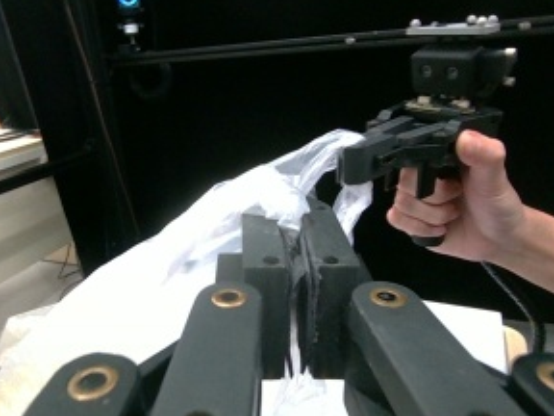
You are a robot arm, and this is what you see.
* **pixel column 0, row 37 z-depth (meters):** 1.89
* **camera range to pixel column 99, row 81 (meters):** 1.46
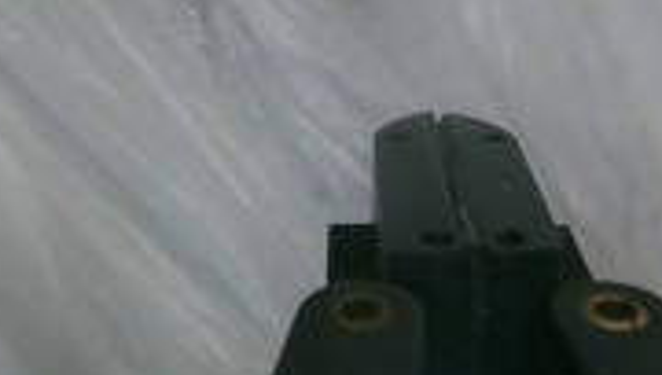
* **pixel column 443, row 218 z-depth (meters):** 0.09
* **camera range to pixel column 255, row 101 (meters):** 0.16
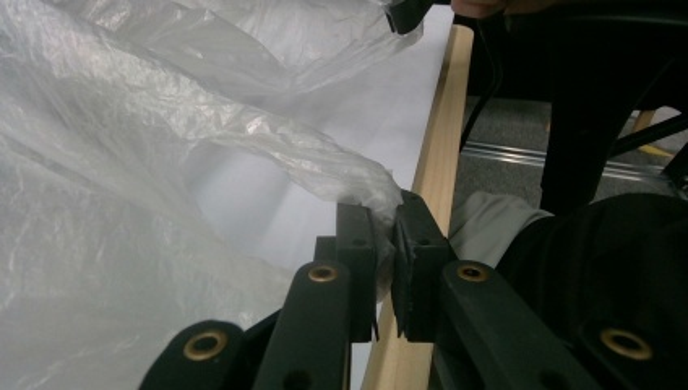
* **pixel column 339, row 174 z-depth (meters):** 0.12
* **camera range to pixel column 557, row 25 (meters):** 0.32
